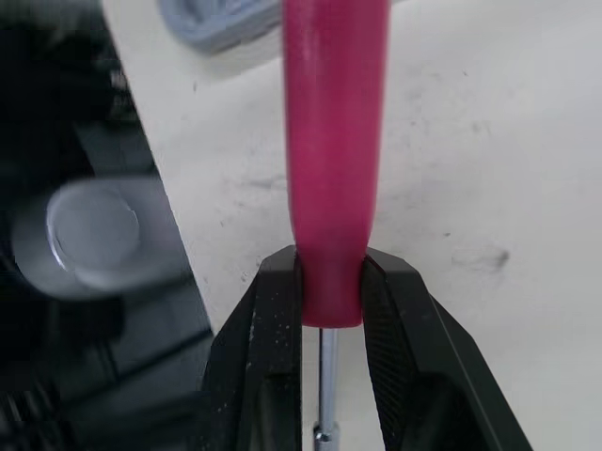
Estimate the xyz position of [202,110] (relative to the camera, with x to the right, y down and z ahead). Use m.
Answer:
(-0.048, -0.058, 0.178)

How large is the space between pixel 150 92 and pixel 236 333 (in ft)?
0.526

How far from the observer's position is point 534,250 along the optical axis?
0.152 meters

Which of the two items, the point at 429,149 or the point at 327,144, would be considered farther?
the point at 429,149

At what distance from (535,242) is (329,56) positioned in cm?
12.9

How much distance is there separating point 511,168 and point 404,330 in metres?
0.121

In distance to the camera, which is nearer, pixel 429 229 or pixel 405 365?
pixel 405 365

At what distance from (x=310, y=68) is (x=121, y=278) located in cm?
25.2

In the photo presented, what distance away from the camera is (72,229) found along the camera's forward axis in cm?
25.0

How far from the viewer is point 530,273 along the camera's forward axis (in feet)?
0.500

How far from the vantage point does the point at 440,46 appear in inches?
6.15

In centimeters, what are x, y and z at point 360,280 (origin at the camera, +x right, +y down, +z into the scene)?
(1.4, 1.2, 8.9)

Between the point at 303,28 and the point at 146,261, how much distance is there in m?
0.250

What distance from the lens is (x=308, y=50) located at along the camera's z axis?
7.0 cm

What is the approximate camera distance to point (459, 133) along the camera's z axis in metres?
0.156

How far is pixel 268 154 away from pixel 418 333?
0.128 meters

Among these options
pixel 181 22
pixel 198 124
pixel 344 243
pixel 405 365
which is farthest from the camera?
pixel 198 124

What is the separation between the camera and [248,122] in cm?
17.4

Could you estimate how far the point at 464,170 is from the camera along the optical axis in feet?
0.513

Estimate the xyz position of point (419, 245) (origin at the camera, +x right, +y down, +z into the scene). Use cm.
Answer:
(5.2, 0.7, 16.1)

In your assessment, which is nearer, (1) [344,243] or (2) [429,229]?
(1) [344,243]

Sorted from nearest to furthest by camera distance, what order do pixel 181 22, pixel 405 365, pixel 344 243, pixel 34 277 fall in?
pixel 405 365 → pixel 344 243 → pixel 181 22 → pixel 34 277

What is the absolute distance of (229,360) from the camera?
0.061 meters
